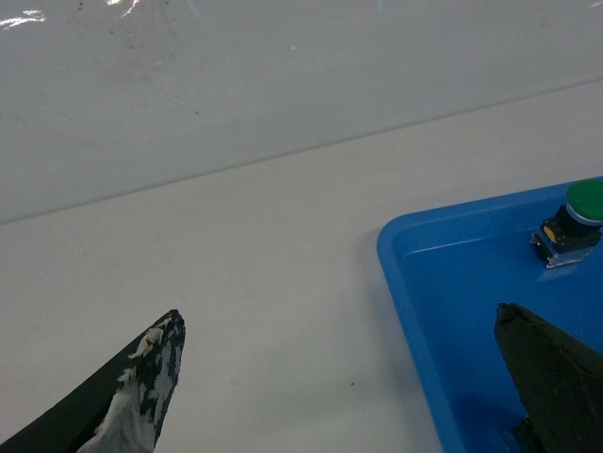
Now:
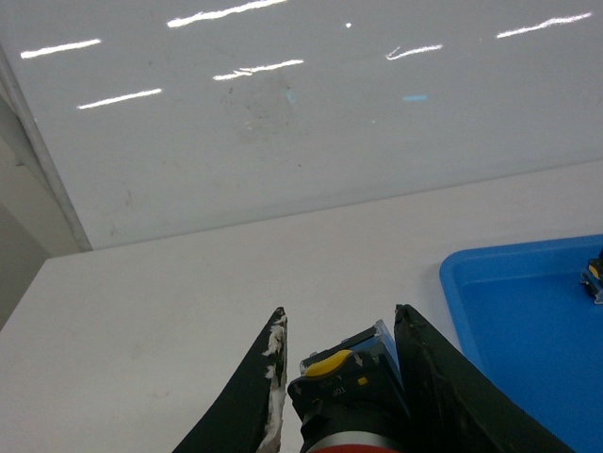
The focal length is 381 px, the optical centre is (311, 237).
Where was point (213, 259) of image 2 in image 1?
[92, 243]
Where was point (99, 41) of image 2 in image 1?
out of view
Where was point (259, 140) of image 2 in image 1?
[136, 79]
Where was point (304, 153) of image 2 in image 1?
[201, 96]
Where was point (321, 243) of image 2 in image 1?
[232, 213]
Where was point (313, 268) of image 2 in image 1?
[223, 247]
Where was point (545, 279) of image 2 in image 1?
[493, 242]
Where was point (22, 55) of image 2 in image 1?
out of view
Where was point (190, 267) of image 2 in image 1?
[62, 257]
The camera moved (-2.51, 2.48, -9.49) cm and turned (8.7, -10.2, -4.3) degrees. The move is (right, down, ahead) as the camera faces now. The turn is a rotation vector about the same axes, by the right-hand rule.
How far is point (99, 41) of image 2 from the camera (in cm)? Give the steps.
In image 1: out of view, so can't triangulate
Depth by eye: about 48.3 cm
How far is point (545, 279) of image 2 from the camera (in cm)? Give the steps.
In image 1: (493, 242)
Lens distortion: small
With the camera's turn undone = (493, 242) rotated by (-8.7, 10.2, 4.3) degrees = (586, 323)
Shift in y = 323 - 279 = 44 px
Pixels from centre = 323 - 237 = 86 px
Depth = (focal length * move down - pixels from centre * move ahead) / shift = (381 * 2.48 - 86 * (-9.49)) / 44 = (944.88 - (-816.14)) / 44 = 1761.02 / 44 = 40.0 cm
